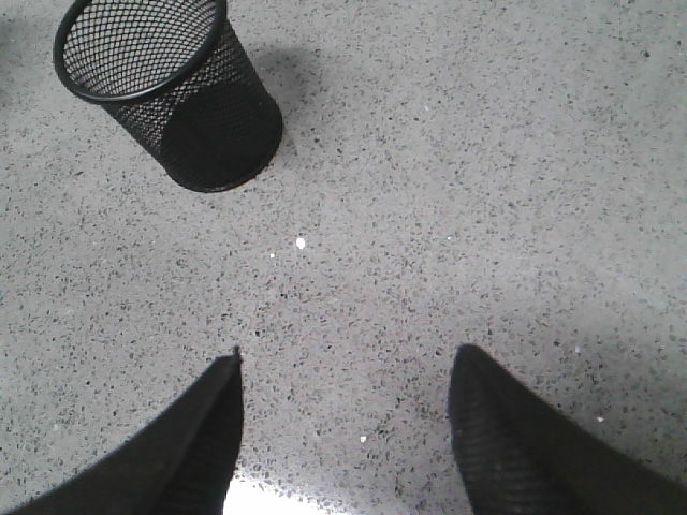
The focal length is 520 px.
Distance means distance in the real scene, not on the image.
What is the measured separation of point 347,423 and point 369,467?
22mm

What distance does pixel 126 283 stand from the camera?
31.2 centimetres

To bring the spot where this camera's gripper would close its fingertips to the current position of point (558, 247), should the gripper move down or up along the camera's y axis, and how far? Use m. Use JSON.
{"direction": "up", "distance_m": 0.031}

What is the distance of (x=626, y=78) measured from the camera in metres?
0.297

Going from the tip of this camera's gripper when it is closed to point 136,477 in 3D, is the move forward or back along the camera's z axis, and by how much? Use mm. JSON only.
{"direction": "back", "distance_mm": 47}

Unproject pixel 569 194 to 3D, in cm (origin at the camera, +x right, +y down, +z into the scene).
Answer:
(11.6, -2.7, 27.8)

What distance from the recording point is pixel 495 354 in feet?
0.838

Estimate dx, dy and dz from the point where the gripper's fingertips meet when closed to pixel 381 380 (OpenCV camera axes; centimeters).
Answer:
(1.6, 3.5, 14.5)

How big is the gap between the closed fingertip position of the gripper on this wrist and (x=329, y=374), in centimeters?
15.5

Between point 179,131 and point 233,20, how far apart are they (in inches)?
5.95

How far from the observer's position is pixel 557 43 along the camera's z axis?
0.315m

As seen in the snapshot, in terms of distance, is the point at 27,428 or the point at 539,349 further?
the point at 27,428

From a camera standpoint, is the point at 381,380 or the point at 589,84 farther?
the point at 589,84

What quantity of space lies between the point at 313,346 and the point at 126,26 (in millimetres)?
203

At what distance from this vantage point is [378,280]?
282mm

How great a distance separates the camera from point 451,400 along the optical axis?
11.3cm

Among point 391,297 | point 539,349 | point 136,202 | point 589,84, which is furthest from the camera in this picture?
point 136,202

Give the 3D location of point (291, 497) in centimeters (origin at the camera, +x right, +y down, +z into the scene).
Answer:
(-2.7, 11.8, 25.0)

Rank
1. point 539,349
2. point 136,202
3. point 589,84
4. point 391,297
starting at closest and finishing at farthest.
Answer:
point 539,349 → point 391,297 → point 589,84 → point 136,202

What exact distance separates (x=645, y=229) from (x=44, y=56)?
1.393 ft

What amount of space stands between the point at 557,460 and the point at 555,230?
22.0 centimetres

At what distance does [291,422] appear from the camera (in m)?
0.263

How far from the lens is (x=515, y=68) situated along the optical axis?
0.315m

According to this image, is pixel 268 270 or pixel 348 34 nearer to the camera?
pixel 268 270

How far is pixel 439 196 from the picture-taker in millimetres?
293

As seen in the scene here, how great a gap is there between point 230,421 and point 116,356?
22.6 centimetres

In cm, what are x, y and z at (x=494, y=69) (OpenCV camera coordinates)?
(8.8, -10.6, 31.7)
